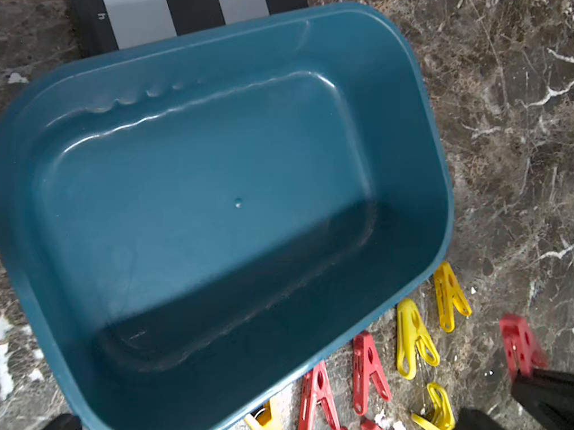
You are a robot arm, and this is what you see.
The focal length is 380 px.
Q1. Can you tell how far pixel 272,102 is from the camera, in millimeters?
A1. roughly 265 millimeters

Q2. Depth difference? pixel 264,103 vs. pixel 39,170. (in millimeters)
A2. roughly 71 millimeters

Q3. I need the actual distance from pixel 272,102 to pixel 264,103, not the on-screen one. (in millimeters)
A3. roughly 6 millimeters

